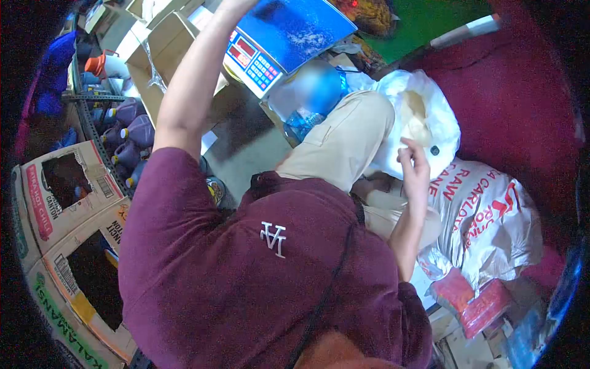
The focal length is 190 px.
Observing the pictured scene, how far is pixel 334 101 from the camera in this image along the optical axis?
57.2 centimetres

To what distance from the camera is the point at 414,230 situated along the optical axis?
329 mm

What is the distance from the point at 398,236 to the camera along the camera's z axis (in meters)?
0.36

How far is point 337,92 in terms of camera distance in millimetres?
562

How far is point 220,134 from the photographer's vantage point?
31.37 inches

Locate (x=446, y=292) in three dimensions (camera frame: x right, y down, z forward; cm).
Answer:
(111.9, 78.9, 99.0)

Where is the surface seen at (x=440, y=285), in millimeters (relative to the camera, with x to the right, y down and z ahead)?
(1092, 752, 1064)

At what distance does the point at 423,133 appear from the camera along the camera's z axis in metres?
0.58

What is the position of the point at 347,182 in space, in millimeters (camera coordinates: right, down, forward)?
(112, -20, 464)

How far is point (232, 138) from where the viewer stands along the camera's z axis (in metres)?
0.79

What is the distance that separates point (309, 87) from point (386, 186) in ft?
1.64

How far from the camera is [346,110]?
39.7cm

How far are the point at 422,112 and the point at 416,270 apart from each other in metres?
1.17

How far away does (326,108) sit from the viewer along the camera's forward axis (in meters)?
0.58
